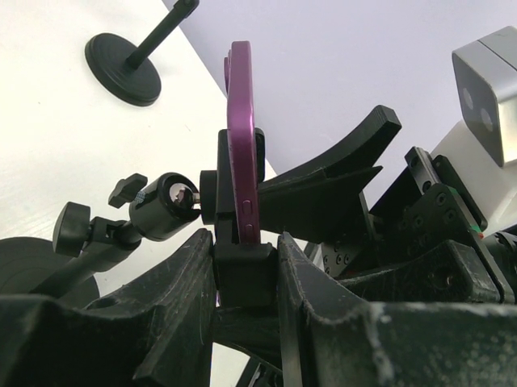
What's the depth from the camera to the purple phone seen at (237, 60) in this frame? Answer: It's roughly 0.123 metres from the lens.
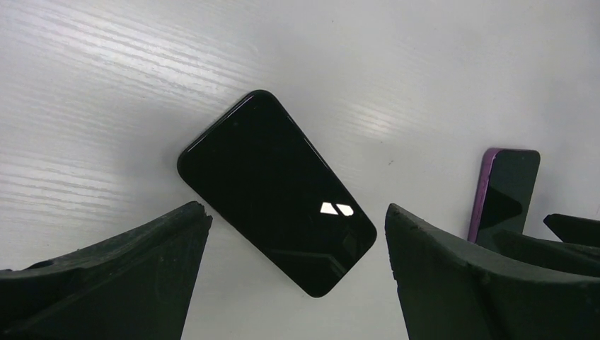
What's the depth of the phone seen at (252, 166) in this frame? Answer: It's roughly 0.189 metres from the lens.
